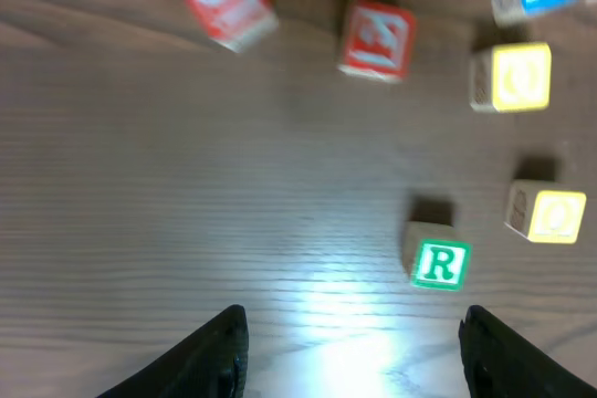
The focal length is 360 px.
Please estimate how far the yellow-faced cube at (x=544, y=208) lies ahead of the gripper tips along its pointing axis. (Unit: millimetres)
107
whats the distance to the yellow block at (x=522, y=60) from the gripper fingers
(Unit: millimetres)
157
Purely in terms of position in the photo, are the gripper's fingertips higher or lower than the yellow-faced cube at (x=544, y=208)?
lower
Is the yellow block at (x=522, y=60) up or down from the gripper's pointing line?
up
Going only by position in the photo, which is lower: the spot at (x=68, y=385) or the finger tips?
the spot at (x=68, y=385)
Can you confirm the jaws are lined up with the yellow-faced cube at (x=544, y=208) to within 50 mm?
no
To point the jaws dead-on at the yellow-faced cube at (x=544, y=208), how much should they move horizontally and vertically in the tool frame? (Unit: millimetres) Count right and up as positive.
108, -20
